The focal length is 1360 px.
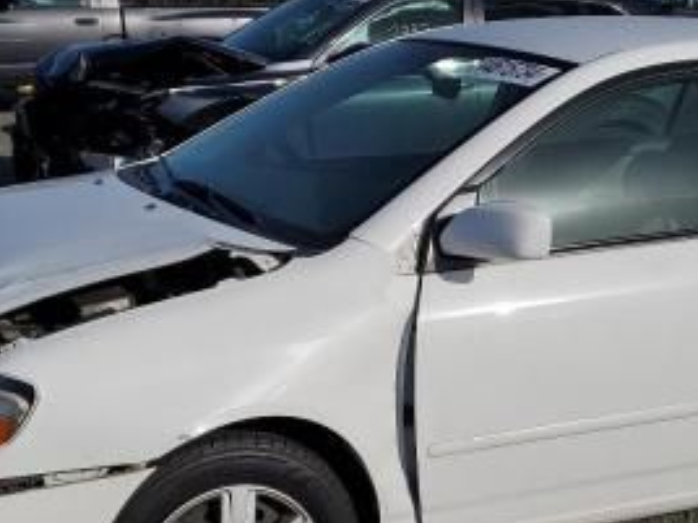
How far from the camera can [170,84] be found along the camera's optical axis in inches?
370

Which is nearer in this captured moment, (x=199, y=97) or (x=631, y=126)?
(x=631, y=126)

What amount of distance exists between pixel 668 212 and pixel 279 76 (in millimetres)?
5077

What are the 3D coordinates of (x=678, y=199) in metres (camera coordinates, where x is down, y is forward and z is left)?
(-0.18, 3.84, -0.93)

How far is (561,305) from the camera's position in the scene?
11.7 feet

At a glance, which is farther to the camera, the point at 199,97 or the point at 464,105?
the point at 199,97

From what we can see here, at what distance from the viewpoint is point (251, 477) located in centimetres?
326

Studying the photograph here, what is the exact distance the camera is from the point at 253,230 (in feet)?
12.4

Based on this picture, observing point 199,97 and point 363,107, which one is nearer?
point 363,107

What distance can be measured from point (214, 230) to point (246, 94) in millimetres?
4338

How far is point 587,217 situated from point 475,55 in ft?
2.59

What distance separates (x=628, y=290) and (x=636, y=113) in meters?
0.57

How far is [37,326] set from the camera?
11.1 ft

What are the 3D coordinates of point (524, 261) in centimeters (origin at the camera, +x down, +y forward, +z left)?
(0, 354, -46)

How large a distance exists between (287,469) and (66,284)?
28.0 inches

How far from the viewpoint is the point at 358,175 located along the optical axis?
388cm

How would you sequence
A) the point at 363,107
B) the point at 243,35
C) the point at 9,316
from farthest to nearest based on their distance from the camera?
the point at 243,35, the point at 363,107, the point at 9,316

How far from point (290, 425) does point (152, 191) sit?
1234mm

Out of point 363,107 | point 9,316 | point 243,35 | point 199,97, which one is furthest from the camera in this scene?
point 243,35

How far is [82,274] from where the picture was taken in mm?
3498

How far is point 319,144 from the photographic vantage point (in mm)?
4294

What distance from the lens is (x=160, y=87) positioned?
9314 millimetres

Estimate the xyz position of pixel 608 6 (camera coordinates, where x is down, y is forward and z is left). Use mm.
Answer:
(-1768, 9571, -1803)
